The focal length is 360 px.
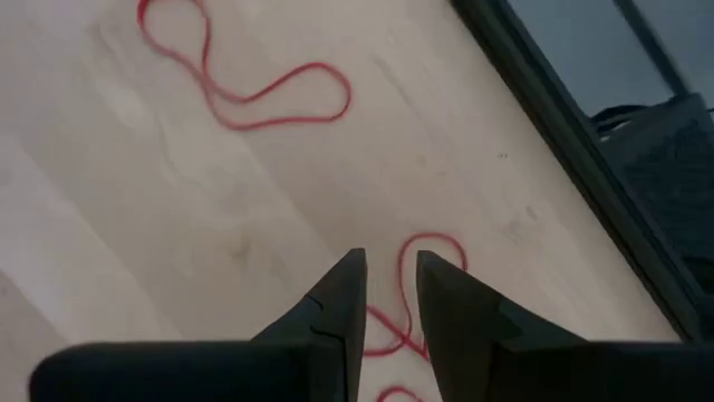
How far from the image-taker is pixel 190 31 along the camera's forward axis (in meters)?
0.206

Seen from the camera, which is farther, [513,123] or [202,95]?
[513,123]

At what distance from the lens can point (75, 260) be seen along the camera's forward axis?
0.194m

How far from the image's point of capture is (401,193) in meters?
0.228

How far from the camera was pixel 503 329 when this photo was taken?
0.205 ft

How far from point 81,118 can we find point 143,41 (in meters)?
0.054

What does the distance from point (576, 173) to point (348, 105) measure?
0.162 m

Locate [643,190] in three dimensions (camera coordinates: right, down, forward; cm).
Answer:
(19.8, -0.8, 24.8)

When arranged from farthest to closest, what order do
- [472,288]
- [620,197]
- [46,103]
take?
[620,197] → [46,103] → [472,288]

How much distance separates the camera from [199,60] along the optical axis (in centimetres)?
20.7

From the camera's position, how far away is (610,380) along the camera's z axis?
1.44 inches

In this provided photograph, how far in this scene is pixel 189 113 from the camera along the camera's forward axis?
0.206m

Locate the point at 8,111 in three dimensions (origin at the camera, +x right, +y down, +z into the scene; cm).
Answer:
(-18.4, -4.8, 18.9)

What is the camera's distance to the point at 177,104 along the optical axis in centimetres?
20.5

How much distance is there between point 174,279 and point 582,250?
0.264 meters

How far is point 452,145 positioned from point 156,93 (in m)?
0.180

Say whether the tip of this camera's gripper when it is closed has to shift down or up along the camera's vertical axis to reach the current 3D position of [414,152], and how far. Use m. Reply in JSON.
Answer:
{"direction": "up", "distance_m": 0.050}

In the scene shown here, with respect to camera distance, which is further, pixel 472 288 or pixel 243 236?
pixel 243 236

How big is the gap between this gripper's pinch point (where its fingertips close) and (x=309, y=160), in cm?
12.4

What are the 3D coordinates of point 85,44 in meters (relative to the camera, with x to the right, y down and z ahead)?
(-0.150, -0.087, 0.196)

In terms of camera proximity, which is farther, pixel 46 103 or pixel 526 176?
pixel 526 176

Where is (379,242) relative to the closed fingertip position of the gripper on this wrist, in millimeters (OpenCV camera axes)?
(3, 7, 116)

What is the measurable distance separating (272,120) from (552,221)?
0.645 feet

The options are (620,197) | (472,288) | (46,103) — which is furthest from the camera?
(620,197)

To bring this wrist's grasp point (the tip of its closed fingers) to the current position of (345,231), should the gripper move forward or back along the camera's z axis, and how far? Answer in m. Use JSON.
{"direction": "forward", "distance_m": 0.112}

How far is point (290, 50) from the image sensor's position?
8.52 inches

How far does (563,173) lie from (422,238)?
0.367 feet
